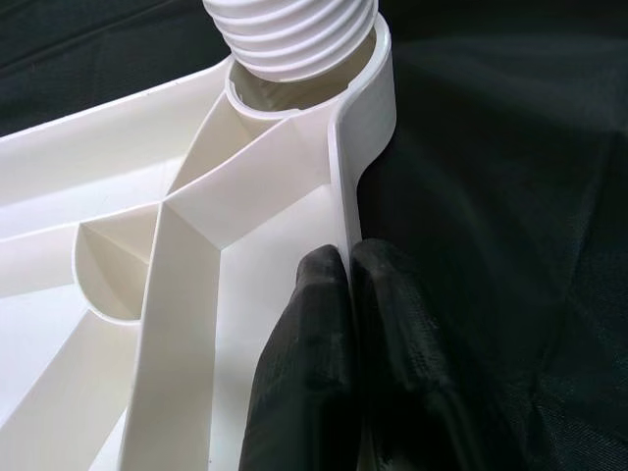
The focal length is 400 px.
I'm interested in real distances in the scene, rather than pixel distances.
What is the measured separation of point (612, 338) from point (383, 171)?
10.1cm

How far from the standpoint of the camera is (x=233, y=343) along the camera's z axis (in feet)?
0.464

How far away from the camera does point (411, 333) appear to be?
6.0 centimetres

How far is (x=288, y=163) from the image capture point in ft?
0.484

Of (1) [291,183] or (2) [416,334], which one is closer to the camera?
(2) [416,334]

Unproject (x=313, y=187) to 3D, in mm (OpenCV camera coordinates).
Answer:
(-2, -18, 157)

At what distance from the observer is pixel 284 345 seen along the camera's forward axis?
2.48 inches

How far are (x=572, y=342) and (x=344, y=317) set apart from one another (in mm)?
92

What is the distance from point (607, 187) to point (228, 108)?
0.147 m

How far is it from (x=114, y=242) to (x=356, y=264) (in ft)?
0.400

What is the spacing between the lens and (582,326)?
0.122 metres

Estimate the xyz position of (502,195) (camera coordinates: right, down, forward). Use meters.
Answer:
(0.071, -0.015, 0.153)

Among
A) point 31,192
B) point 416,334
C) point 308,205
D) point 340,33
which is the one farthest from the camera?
point 31,192

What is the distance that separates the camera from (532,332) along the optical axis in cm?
12.4

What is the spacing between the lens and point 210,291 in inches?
6.02

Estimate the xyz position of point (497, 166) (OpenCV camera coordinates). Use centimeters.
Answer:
(7.2, -2.7, 16.0)

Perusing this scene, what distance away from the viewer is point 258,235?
161 millimetres

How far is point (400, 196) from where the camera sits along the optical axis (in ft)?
0.545

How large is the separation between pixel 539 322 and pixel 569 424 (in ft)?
0.096

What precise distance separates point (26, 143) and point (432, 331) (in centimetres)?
23.8

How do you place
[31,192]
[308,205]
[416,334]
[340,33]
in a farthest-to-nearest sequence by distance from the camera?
[31,192] > [308,205] > [340,33] > [416,334]

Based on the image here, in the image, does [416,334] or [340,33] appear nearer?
[416,334]

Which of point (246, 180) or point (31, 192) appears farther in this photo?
point (31, 192)
